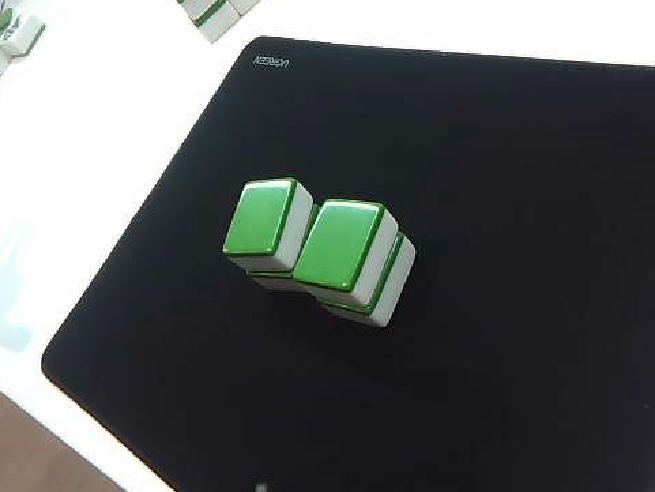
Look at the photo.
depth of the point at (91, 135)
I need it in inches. I'd say 21.3 inches.
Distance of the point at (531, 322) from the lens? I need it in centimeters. I'd say 26.0 centimeters.
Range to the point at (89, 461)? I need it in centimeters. Estimated at 35.7 centimeters.
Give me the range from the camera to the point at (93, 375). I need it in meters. Roughly 0.386 meters.
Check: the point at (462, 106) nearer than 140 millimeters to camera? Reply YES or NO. NO.
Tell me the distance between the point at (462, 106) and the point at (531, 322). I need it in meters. 0.133 meters
